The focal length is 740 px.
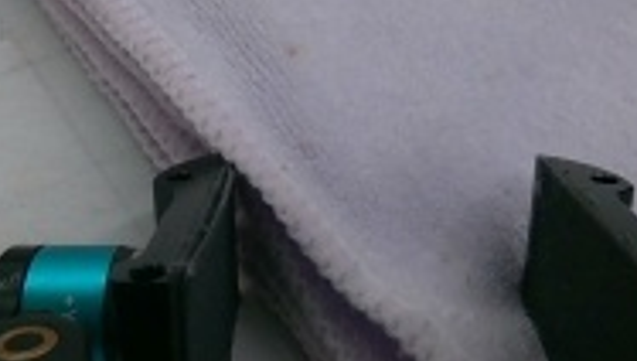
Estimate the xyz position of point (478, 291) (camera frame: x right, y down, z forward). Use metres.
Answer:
(0.021, 0.014, 0.095)

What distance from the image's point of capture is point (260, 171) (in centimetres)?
9.0

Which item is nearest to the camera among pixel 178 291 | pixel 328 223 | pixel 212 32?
pixel 178 291

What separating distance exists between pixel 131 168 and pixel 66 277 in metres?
0.04

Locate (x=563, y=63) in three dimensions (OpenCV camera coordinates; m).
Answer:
(0.045, -0.022, 0.136)

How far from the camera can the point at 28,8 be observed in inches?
5.10

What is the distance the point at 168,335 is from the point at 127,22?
5.1 centimetres

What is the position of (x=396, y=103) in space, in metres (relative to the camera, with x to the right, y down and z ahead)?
(0.012, -0.012, 0.115)

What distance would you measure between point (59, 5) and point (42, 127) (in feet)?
0.07

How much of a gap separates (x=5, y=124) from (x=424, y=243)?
0.226ft

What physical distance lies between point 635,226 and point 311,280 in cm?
3.7

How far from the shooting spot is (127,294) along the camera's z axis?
67 mm

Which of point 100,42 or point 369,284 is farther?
point 100,42

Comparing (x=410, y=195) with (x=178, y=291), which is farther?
(x=410, y=195)

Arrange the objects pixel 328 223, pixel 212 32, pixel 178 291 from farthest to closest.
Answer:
1. pixel 212 32
2. pixel 328 223
3. pixel 178 291

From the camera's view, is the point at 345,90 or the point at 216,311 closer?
the point at 216,311

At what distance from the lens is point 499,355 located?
89 millimetres

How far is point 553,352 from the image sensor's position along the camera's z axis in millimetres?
87

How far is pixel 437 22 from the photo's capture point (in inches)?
5.25

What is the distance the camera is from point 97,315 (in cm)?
7.4

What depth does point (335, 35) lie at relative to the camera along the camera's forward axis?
0.12 meters

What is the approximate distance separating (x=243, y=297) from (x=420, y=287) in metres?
0.02

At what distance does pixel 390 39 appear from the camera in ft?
0.41
